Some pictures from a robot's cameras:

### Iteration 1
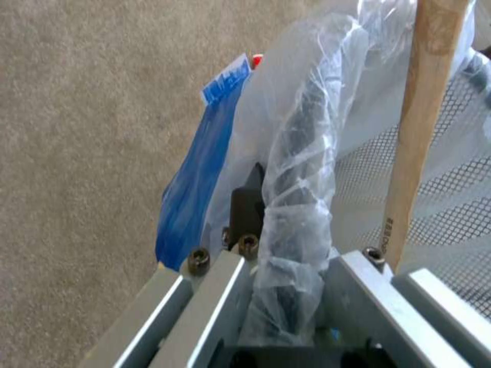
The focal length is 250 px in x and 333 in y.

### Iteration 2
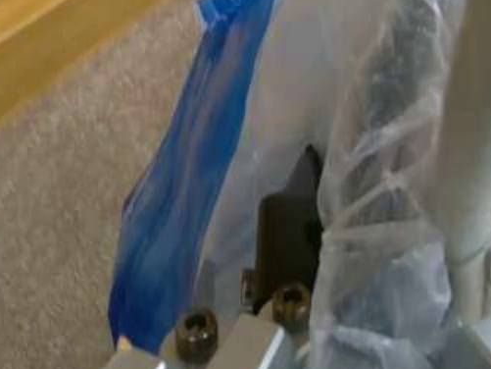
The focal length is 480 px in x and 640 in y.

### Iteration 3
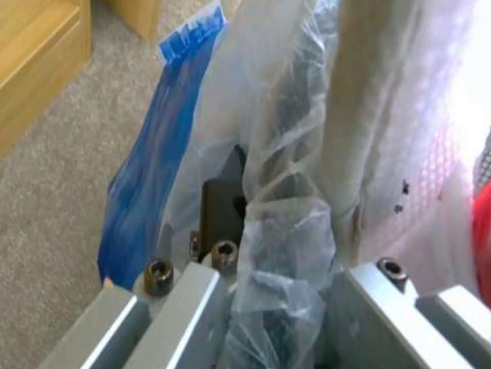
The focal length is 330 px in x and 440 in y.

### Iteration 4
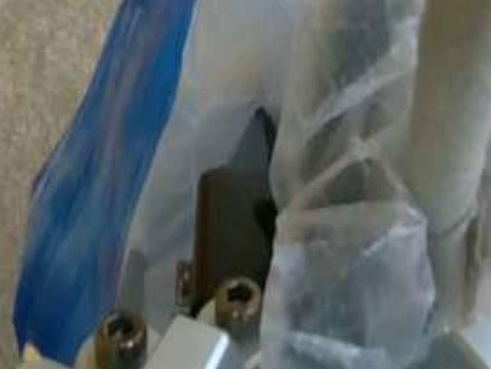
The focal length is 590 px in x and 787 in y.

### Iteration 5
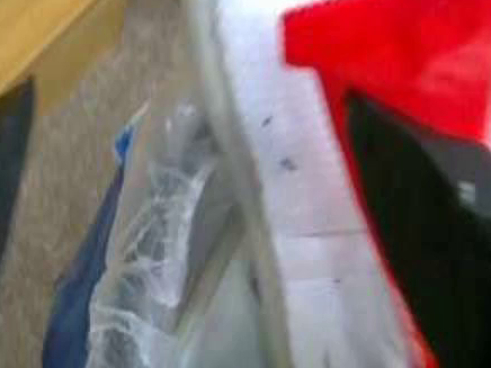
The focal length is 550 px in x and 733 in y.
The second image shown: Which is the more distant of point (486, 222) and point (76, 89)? Looks like point (76, 89).
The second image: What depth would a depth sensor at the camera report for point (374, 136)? That's 107 mm.
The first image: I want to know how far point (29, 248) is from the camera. Estimated at 313 mm.
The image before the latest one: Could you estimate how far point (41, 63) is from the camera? I'd say 487 mm.
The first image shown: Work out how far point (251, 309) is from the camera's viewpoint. I'd say 95 mm.
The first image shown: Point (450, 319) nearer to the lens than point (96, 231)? yes
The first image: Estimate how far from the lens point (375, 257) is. Looks like 94 mm.
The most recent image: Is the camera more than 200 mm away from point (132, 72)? yes
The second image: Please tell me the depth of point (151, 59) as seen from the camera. Around 510 mm.
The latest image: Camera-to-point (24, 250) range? Approximately 406 mm.
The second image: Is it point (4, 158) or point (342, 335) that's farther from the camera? I think point (4, 158).
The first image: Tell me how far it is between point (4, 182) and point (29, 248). About 71 mm, straight-line.
